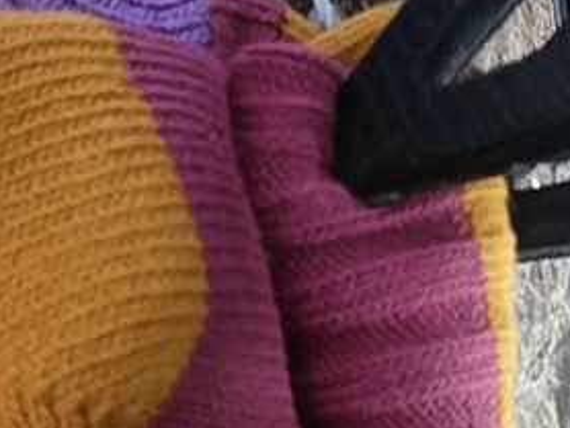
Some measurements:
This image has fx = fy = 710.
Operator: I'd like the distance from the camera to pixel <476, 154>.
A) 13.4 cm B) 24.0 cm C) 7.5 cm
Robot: C
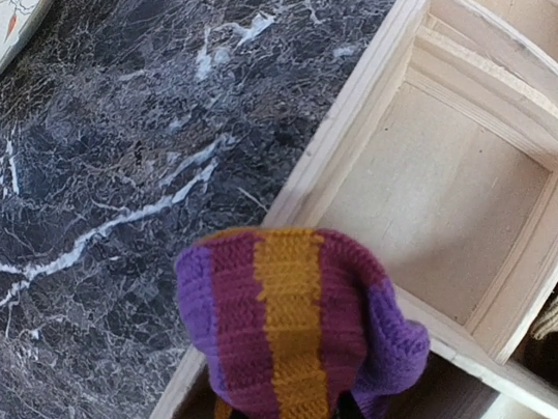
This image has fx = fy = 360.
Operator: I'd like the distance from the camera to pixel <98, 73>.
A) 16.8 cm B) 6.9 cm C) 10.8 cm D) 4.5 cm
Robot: A
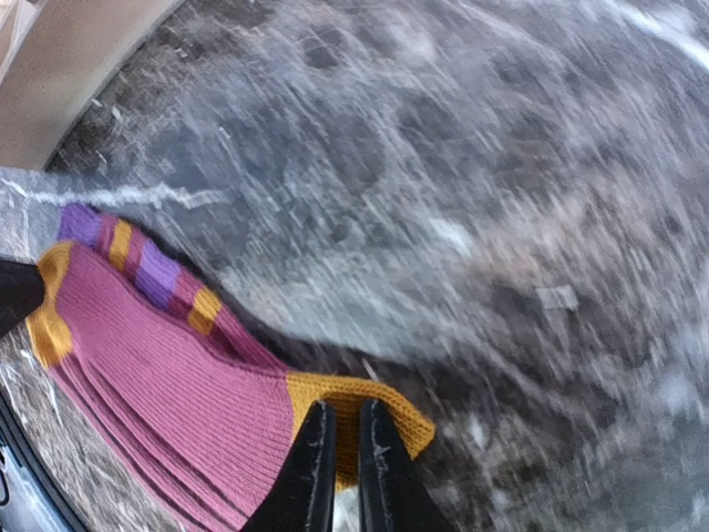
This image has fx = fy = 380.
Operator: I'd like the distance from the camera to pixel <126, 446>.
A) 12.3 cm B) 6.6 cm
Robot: A
